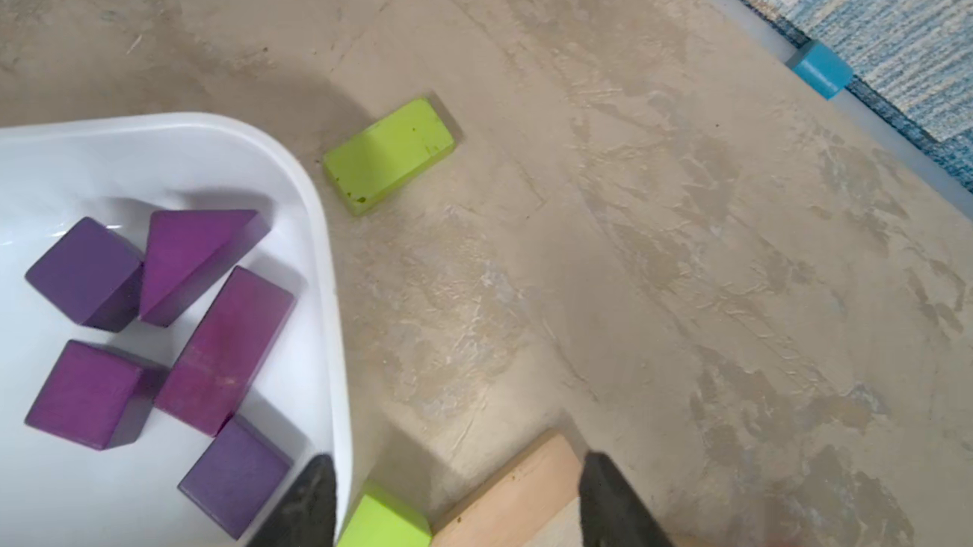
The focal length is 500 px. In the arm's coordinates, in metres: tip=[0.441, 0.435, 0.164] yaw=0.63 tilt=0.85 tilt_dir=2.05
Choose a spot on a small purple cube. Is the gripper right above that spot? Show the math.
Small purple cube: pixel (93, 404)
Going straight down, the gripper lands at: (408, 450)
Gap right in the image ≈ -0.118 m
Gap up in the image ≈ 0.016 m
Image right, in the arm's axes = (cos(yaw), sin(yaw)) = (cos(0.63), sin(0.63)) = (0.808, 0.589)
Image up, in the arm's axes = (-sin(yaw), cos(yaw)) = (-0.589, 0.808)
Move = gap right * image right + gap up * image up = -0.118 * (0.808, 0.589) + 0.016 * (-0.589, 0.808) = (-0.105, -0.057) m
New position = tip + move = (0.441, 0.435) + (-0.105, -0.057) = (0.336, 0.378) m
Distance to move = sqrt((-0.105)^2 + (-0.057)^2) = 0.119 m
Lined up (within 0.02 m)? 0.119 >= 0.02, so no
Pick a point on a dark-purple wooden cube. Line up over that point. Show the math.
Dark-purple wooden cube: pixel (232, 479)
Going straight down, the gripper lands at: (408, 450)
Gap right in the image ≈ -0.069 m
Gap up in the image ≈ -0.009 m
Image right, in the arm's axes = (cos(yaw), sin(yaw)) = (cos(0.63), sin(0.63)) = (0.808, 0.589)
Image up, in the arm's axes = (-sin(yaw), cos(yaw)) = (-0.589, 0.808)
Move = gap right * image right + gap up * image up = -0.069 * (0.808, 0.589) + (-0.009) * (-0.589, 0.808) = (-0.050, -0.048) m
New position = tip + move = (0.441, 0.435) + (-0.050, -0.048) = (0.391, 0.387) m
Distance to move = sqrt((-0.050)^2 + (-0.048)^2) = 0.069 m
Lined up before the move (within 0.02 m)? 0.069 >= 0.02, so no
